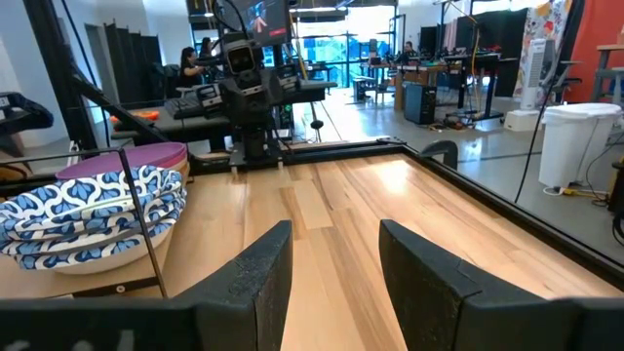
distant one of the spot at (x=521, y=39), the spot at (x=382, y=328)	spot at (x=521, y=39)
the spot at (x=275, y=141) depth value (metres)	0.784
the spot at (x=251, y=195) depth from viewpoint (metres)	0.609
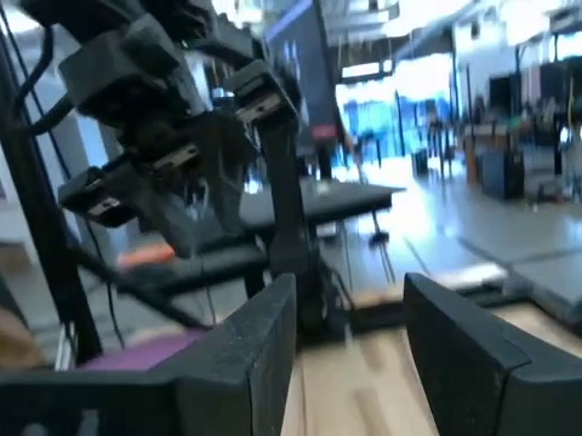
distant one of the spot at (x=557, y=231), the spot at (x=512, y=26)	spot at (x=512, y=26)
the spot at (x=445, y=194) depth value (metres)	5.120
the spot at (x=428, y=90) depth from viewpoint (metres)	5.051
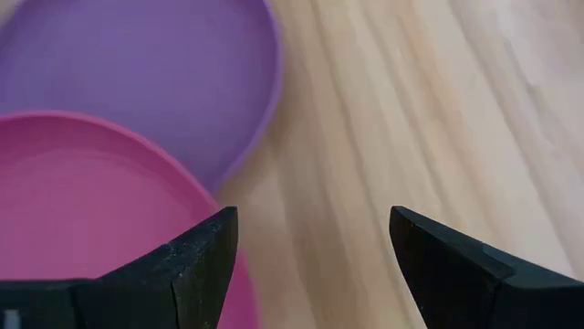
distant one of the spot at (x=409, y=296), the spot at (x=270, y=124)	spot at (x=270, y=124)
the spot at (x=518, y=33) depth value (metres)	0.197
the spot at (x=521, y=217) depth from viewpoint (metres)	0.169
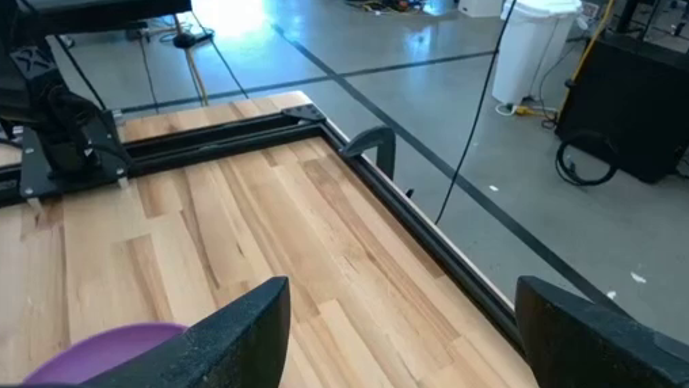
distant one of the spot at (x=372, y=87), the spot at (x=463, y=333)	spot at (x=372, y=87)
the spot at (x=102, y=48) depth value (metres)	3.301
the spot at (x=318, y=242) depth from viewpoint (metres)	0.554
